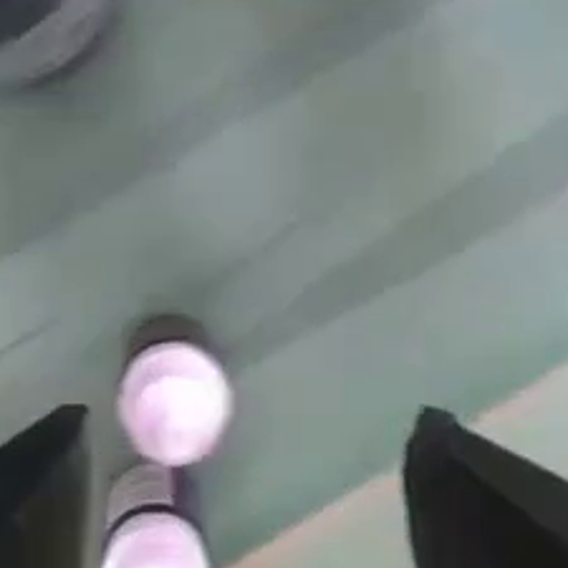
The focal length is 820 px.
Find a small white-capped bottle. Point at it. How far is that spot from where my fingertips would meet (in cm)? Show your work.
Where the fingertips would meet: pixel (263, 452), depth ≈ 11.0 cm
Small white-capped bottle: pixel (172, 382), depth ≈ 13.1 cm
Forward = object depth - fingertip depth = 13.1 - 11.0 = 2.1 cm
Right of the fingertips ≈ -1.3 cm
Down from the fingertips ≈ -0.7 cm
Distance = √(forward² + right² + down²) = √(2.1² + (-1.3)² + (-0.7)²) = 2.6 cm
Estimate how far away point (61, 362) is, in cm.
16.5
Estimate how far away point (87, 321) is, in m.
0.163
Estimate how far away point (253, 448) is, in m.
0.169
